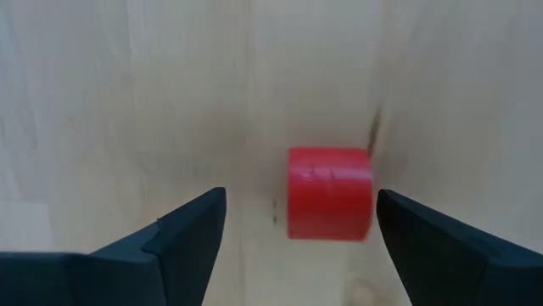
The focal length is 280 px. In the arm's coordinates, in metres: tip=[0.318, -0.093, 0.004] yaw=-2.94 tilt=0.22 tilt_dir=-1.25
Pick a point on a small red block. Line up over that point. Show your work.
Small red block: pixel (329, 195)
Spot straight below the gripper: (299, 203)
Error right in the image ≈ 0.010 m
Error up in the image ≈ 0.006 m
Image right, in the arm's axes = (cos(yaw), sin(yaw)) = (cos(-2.94), sin(-2.94)) = (-0.980, -0.200)
Image up, in the arm's axes = (-sin(yaw), cos(yaw)) = (0.200, -0.980)
Move = error right · image right + error up · image up = 0.010 · (-0.980, -0.200) + 0.006 · (0.200, -0.980) = (-0.009, -0.008) m
Target = tip + move = (0.318, -0.093) + (-0.009, -0.008) = (0.309, -0.101) m
Distance to move = √((-0.009)² + (-0.008)²) = 0.012 m
Lined up before moving (within 0.02 m)? 0.012 < 0.02, so yes
